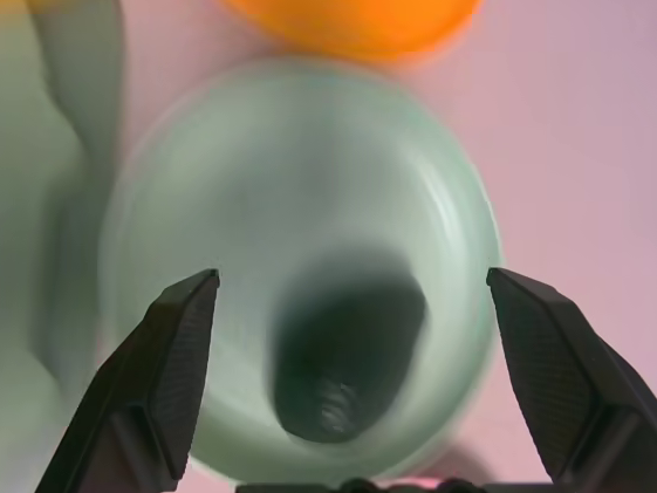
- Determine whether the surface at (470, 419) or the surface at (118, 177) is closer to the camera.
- the surface at (118, 177)
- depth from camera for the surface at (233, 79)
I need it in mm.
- 209 millimeters
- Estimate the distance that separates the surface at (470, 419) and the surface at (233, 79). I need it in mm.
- 214 millimeters
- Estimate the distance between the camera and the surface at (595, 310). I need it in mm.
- 296 millimeters
